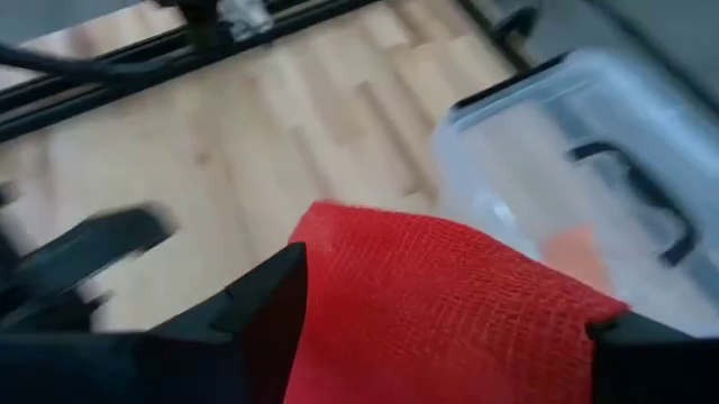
is point (305,294) more distant from the lens than point (208,175)
Reply YES or NO.
NO
Which has more distance from the camera: point (519,282) or point (522,136)?
point (522,136)
Please tell me the depth of point (261,138) as seen from the camera.
0.483 m
Give me the range from the camera to point (269,120).
0.494 m
Say the depth of point (497,170).
0.278 m
